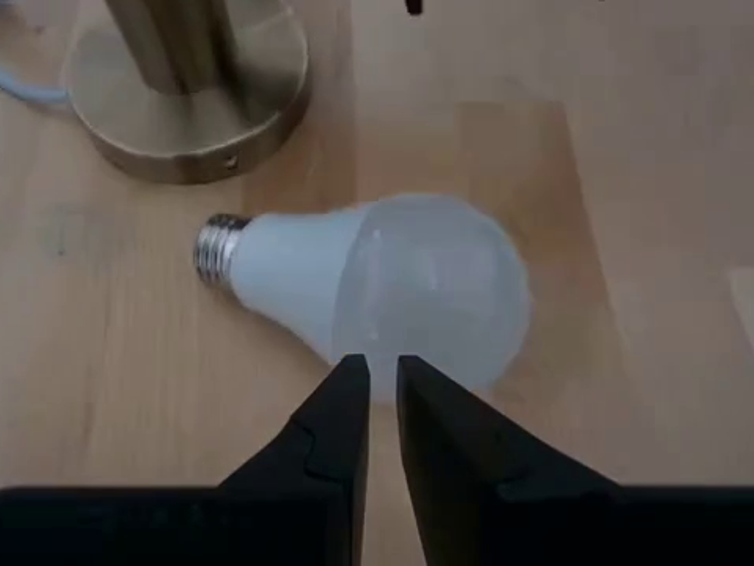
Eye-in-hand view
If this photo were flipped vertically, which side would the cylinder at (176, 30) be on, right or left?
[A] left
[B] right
[A] left
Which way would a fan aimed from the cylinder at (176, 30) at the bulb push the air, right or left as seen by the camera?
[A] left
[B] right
[B] right
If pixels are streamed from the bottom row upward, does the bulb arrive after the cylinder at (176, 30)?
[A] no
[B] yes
[A] no
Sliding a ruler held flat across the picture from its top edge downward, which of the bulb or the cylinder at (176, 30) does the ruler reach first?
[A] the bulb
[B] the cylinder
[B] the cylinder
